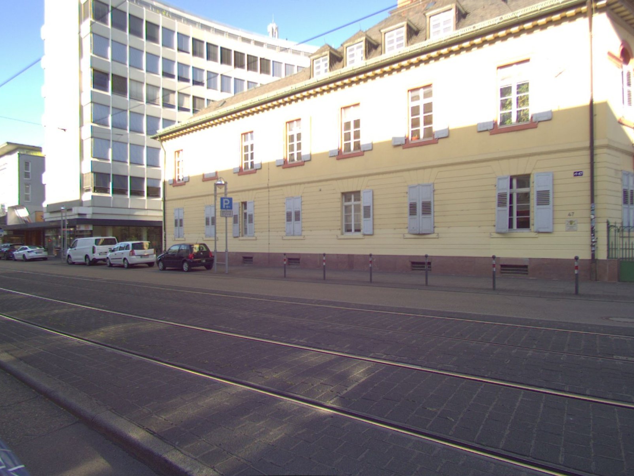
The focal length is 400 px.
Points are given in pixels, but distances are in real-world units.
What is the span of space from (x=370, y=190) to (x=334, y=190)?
2.02m

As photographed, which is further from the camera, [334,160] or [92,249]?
[92,249]

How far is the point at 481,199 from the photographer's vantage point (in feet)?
50.5

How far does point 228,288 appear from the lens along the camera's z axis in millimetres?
13134

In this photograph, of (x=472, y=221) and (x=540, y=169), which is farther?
(x=472, y=221)

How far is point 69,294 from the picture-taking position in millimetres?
10808

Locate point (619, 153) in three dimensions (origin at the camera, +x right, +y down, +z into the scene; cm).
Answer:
(1006, -273, 1369)

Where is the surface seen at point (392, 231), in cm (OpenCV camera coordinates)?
(332, -26, 1757)

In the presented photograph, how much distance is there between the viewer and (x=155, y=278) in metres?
17.5

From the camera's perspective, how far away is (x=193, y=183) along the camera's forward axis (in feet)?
86.1

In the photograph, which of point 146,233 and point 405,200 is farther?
point 146,233

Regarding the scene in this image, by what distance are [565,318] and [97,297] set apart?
10758 millimetres

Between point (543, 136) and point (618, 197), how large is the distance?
3.07 m

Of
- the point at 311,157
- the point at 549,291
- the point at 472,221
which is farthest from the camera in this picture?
the point at 311,157

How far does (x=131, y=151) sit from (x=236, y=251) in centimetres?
2308

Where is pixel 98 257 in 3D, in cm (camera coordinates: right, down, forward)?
(-1512, 128, 2657)

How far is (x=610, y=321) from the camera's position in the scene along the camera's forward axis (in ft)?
23.3

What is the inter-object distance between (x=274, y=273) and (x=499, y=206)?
32.8 ft

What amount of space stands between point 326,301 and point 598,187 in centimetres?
1023

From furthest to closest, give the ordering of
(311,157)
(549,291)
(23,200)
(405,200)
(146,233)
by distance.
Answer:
(23,200) → (146,233) → (311,157) → (405,200) → (549,291)

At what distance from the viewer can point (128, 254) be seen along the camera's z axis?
2325 cm

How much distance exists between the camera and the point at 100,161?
3695 cm

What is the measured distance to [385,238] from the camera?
17782 mm
